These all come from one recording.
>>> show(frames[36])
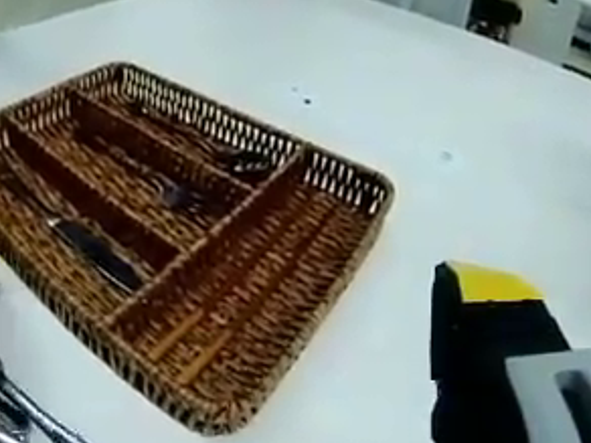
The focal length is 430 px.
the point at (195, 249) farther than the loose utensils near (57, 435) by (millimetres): 73
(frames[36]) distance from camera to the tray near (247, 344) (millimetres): 295
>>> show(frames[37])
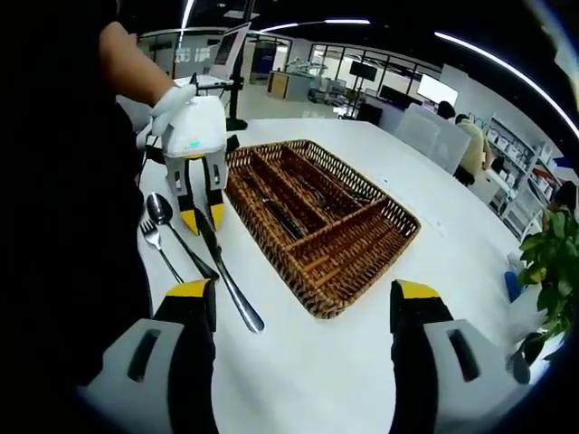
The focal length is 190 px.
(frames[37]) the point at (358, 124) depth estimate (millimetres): 989
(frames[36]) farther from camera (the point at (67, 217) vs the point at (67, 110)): point at (67, 110)
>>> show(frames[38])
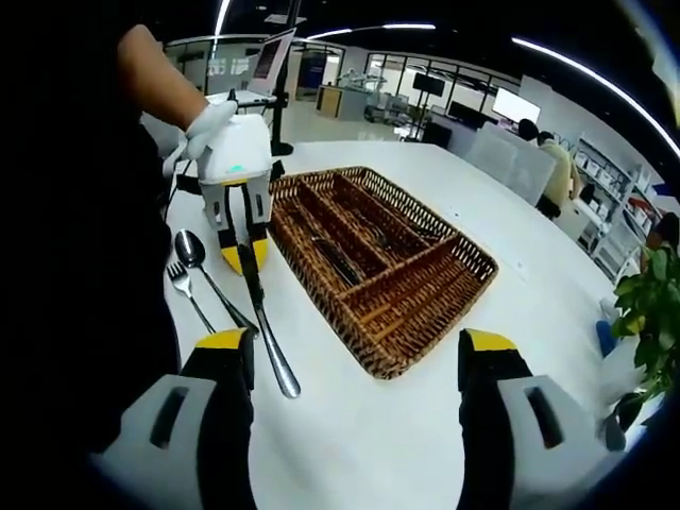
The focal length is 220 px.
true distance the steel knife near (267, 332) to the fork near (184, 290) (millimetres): 123
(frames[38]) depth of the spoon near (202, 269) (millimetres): 259
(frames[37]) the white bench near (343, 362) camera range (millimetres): 161
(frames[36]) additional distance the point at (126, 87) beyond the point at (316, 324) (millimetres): 199
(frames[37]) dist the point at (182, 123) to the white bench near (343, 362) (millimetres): 311
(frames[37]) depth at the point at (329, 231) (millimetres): 270
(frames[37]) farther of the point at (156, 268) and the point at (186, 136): point at (156, 268)
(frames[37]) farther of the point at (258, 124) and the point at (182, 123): point at (258, 124)
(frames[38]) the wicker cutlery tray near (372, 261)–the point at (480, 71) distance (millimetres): 5702
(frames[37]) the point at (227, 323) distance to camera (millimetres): 177
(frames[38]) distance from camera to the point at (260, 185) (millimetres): 240
